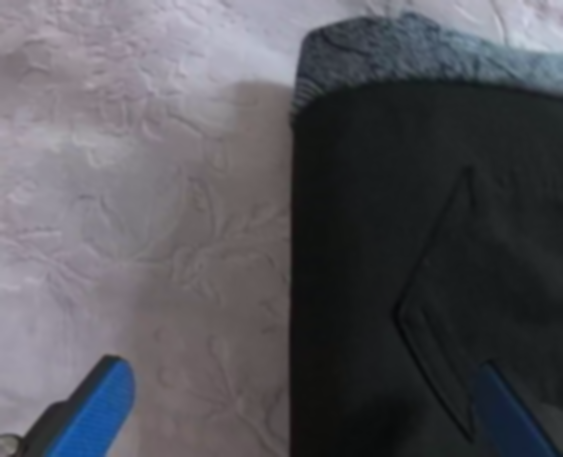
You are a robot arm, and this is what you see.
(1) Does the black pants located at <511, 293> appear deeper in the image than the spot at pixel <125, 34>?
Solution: No
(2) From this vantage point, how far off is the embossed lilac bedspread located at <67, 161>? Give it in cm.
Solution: 17.9 cm
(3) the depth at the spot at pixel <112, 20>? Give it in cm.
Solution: 18.6 cm
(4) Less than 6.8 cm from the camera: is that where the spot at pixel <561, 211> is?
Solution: No
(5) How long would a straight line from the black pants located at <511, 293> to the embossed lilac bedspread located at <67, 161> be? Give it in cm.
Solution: 20.1 cm
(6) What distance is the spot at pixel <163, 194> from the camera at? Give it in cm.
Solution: 17.5 cm
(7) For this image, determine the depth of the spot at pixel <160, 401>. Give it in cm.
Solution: 16.6 cm
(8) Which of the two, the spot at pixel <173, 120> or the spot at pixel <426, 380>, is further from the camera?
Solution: The spot at pixel <173, 120>
